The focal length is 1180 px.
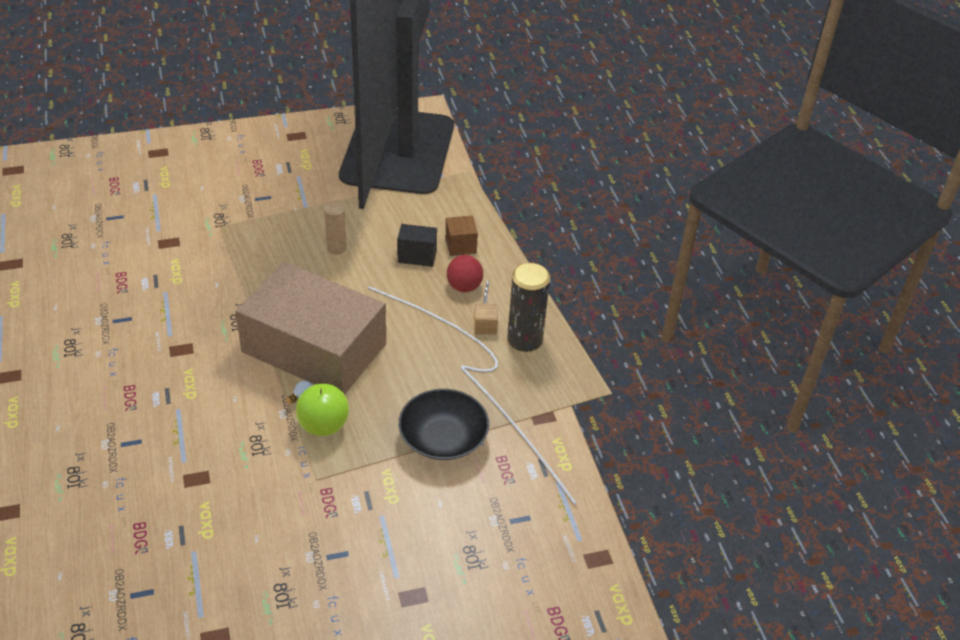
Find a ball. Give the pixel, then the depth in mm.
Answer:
[465, 273], 1755 mm

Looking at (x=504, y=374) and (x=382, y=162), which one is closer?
(x=504, y=374)

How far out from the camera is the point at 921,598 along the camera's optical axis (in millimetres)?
2411

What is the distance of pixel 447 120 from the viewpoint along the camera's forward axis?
2088 mm

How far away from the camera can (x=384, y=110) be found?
71.88 inches

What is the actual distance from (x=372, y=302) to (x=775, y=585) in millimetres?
1219

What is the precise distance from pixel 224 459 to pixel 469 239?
0.53 m

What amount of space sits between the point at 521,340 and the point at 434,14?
2.47 meters

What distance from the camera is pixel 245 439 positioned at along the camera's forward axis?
5.186ft

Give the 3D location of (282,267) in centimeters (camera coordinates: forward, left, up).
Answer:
(169.5, 28.4, 7.6)

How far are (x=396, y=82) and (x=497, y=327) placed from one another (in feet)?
1.52

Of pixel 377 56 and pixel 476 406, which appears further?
pixel 377 56

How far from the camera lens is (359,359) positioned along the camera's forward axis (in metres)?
1.64

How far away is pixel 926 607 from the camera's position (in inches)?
94.34

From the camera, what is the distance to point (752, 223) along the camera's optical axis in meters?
2.51

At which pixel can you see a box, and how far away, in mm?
[312,327], 1613 mm

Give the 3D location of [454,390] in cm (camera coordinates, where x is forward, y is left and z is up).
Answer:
(161.6, 3.5, -9.7)

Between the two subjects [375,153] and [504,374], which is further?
[375,153]

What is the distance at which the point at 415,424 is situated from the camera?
1.60 meters
